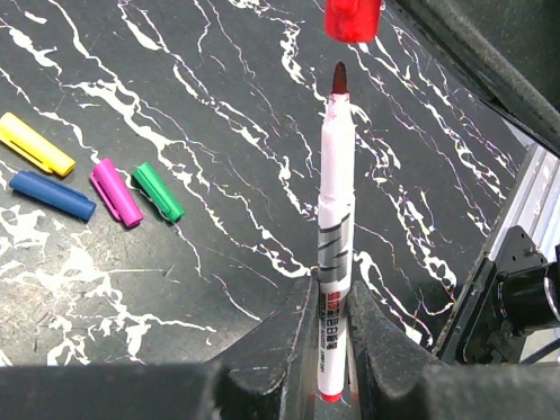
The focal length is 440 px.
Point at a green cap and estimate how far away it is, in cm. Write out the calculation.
Position in the image: (156, 191)
Endpoints: (138, 166), (178, 221)
Size in the image = sqrt((178 - 138)^2 + (221 - 166)^2) = 68 px
True size: about 4.1 cm
Depth = focal length * true size / size in the image = 440 * 4.1 / 68 = 26.5 cm
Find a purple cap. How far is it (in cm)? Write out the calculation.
Position in the image: (115, 191)
Endpoints: (97, 164), (134, 226)
Size in the image = sqrt((134 - 97)^2 + (226 - 164)^2) = 72 px
True size: about 4.3 cm
Depth = focal length * true size / size in the image = 440 * 4.3 / 72 = 26.3 cm
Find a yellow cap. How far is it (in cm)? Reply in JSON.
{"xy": [35, 145], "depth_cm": 24.4}
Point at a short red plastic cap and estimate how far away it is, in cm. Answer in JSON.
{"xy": [353, 2], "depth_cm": 8.0}
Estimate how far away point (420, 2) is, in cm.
8.1
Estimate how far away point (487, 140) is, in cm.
54.5
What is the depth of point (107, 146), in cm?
27.7
